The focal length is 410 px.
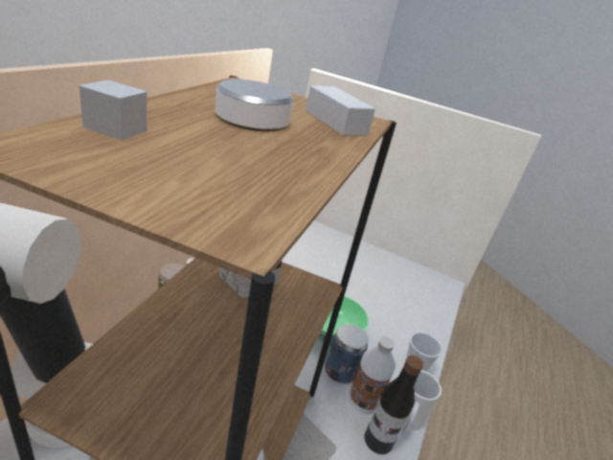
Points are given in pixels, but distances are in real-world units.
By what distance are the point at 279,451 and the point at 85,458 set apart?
331 millimetres

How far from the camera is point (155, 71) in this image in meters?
0.964

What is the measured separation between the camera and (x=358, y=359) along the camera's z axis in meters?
0.896

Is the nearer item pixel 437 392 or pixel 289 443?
pixel 289 443

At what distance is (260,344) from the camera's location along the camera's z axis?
0.259 metres

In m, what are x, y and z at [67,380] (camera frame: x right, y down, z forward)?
(-0.280, 0.177, 0.486)

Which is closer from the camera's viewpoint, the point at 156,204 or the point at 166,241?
the point at 166,241

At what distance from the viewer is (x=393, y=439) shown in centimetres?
78.4

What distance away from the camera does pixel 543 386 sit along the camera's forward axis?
7.257 ft

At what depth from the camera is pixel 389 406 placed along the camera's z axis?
74.5 centimetres

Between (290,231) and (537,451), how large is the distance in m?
2.142

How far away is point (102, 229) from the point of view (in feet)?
3.295

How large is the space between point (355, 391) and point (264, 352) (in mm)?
374

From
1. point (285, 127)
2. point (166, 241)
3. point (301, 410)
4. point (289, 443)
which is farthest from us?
point (301, 410)

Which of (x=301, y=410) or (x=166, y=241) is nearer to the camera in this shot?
(x=166, y=241)

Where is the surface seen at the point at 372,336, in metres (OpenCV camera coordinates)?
(0.171, 0.278, 1.080)

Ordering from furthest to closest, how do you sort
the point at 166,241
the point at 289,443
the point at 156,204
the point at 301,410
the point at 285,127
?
1. the point at 301,410
2. the point at 289,443
3. the point at 285,127
4. the point at 156,204
5. the point at 166,241

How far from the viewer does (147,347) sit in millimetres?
547

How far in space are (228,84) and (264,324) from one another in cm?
30.1

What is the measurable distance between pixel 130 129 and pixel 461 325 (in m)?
2.504

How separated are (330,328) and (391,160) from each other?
711mm

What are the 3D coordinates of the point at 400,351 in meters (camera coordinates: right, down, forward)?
(0.240, 0.308, 1.055)

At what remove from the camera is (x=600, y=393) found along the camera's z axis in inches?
88.47
